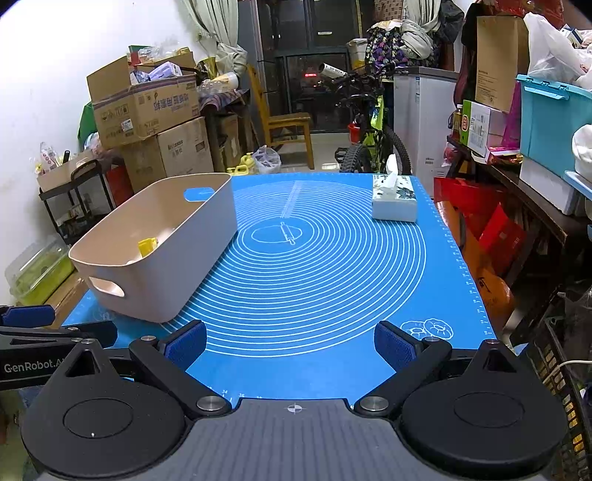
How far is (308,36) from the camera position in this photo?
241.0 centimetres

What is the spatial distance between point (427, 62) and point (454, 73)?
26.95 inches

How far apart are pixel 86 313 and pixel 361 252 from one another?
494mm

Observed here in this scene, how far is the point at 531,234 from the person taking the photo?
587 mm

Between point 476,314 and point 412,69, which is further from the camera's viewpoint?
point 412,69

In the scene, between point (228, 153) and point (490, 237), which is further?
point (228, 153)

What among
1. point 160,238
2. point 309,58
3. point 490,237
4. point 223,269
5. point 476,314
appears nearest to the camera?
point 476,314

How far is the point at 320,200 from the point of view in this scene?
624 mm

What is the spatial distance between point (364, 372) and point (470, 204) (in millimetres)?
1047

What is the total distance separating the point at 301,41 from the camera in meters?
2.454

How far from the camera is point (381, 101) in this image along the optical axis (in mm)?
1276

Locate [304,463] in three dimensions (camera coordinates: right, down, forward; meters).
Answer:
(0.002, 0.037, 0.040)

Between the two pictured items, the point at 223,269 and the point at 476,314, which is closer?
the point at 476,314

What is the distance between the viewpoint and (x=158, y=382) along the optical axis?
0.065m

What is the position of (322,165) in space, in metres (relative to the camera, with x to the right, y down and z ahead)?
(0.235, -0.795, 2.223)

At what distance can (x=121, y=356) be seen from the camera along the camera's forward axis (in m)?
0.076

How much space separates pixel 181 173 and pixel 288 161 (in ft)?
4.544

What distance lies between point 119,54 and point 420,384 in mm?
2211

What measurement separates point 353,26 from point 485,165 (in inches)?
106.80

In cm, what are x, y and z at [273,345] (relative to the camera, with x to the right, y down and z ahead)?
(-2.4, 10.2, 31.9)

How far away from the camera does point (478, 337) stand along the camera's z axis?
0.284 meters

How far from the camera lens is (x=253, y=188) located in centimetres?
72.6

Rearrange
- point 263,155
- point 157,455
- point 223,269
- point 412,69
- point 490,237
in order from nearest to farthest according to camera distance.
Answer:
point 157,455 < point 223,269 < point 490,237 < point 412,69 < point 263,155
